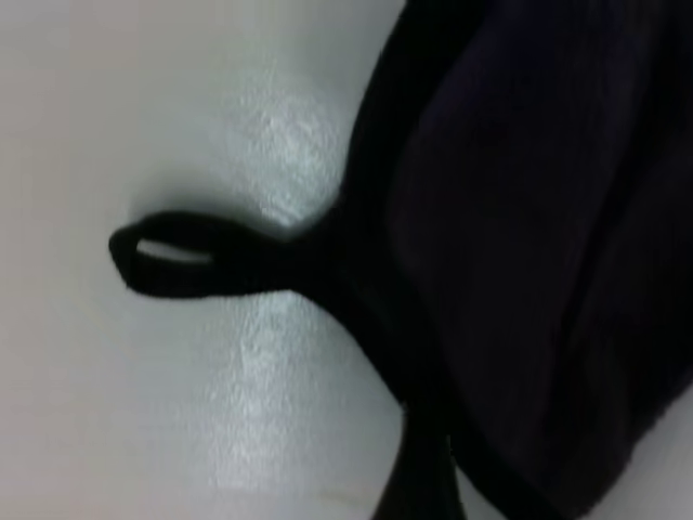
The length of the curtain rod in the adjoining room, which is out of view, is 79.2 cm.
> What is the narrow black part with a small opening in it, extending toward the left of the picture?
A fabric loop
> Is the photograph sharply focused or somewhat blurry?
The photograph is somewhat blurry.
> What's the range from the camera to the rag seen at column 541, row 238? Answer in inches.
6.4 inches
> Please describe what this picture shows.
The picture shows a dark fabric item with black edging and a small loop, lying on a pale, slightly shiny surface.
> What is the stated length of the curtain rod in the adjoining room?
The stated length of the curtain rod is 79.2 cm.
